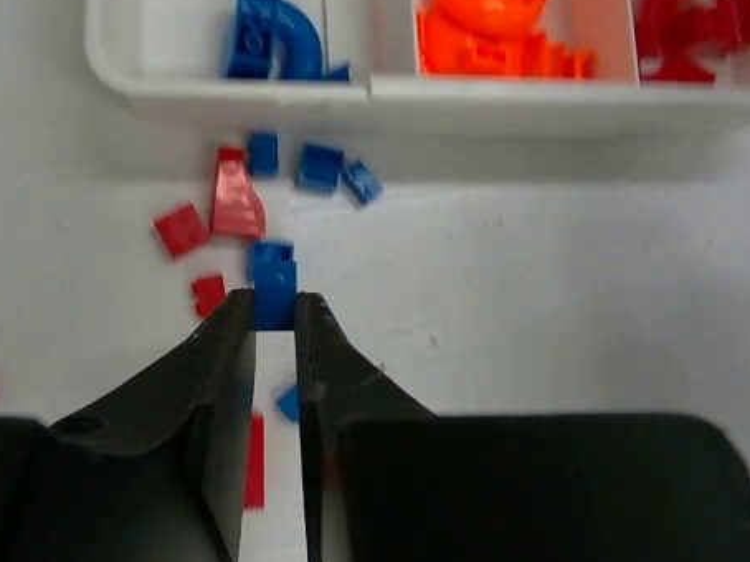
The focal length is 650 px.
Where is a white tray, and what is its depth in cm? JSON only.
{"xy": [522, 103], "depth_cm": 20.6}
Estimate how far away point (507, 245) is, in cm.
26.4
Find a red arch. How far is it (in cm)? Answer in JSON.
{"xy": [696, 14], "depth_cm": 26.7}
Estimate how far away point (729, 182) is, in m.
0.286
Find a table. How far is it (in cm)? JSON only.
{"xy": [638, 309], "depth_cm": 27.0}
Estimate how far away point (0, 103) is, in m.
0.236
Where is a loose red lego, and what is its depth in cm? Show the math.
Location: (179, 228)
Opposite edges: (160, 242), (201, 220)
Span in the image = √((201 - 160)² + (242 - 220)²) = 47 px
Physical span ≈ 1.6 cm
Distance from the camera = focal length · physical span / span in the image = 650 · 1.6 / 47 = 22.1 cm
